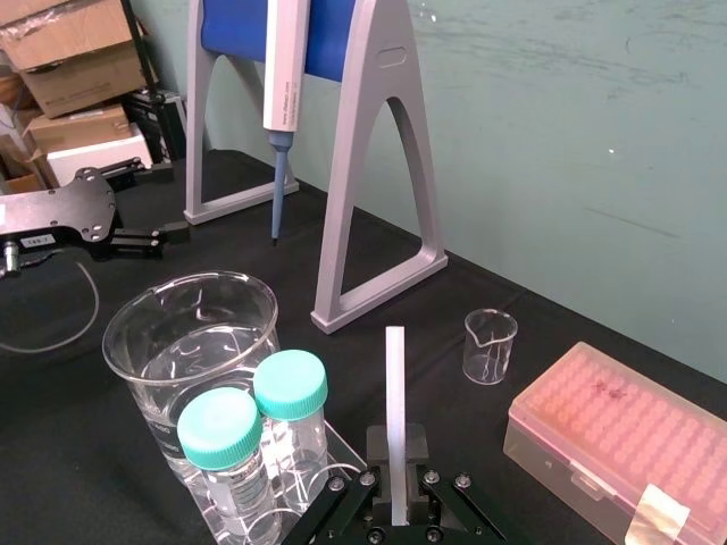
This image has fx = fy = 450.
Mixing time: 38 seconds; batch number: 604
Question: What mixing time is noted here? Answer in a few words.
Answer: 38 seconds

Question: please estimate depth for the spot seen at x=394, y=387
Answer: It's about 161 millimeters away.

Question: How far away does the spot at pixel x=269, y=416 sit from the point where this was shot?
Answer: Around 204 millimeters.

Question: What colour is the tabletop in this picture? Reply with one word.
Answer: Black

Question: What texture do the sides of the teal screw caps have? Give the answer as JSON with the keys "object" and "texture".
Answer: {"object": "teal screw caps", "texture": "ridged"}

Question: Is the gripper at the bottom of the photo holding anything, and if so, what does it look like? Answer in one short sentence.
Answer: It appears to be holding a thin, pale, upright strip.

